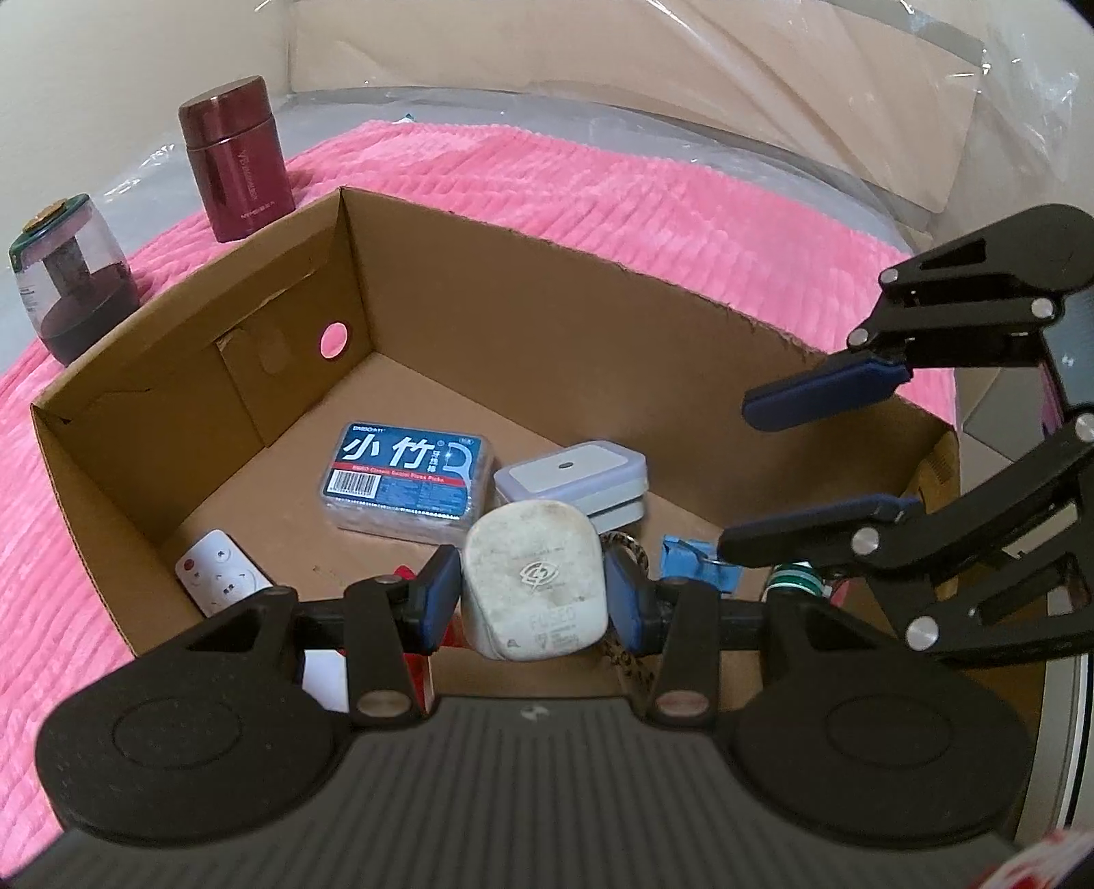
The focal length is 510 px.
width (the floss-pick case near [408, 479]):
6cm
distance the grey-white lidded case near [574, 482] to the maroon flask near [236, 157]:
53cm
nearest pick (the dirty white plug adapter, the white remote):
The dirty white plug adapter
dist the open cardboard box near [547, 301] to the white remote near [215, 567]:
22cm
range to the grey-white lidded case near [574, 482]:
22cm
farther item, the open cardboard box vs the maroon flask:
The maroon flask
